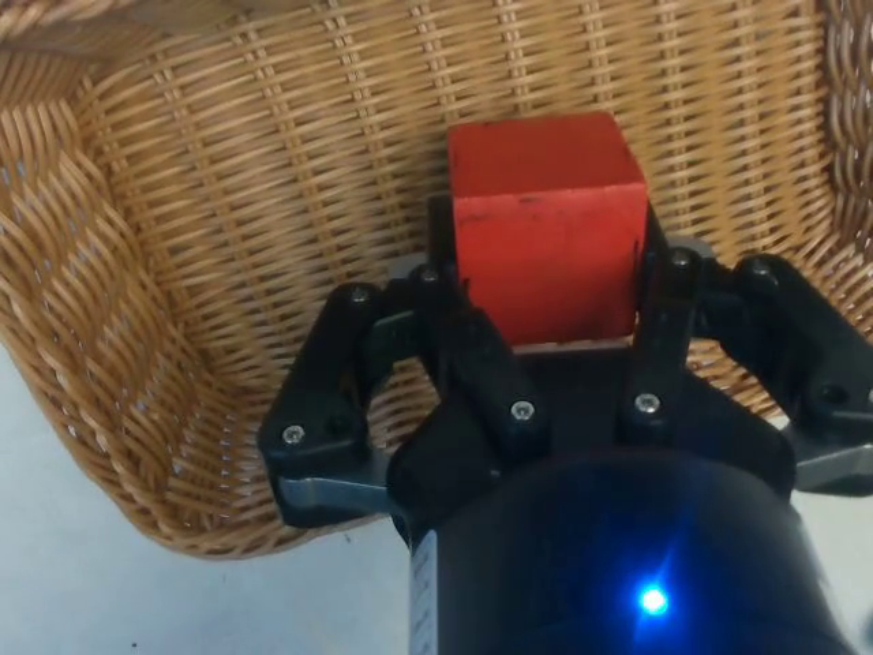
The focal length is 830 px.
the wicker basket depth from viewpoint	27.5 cm
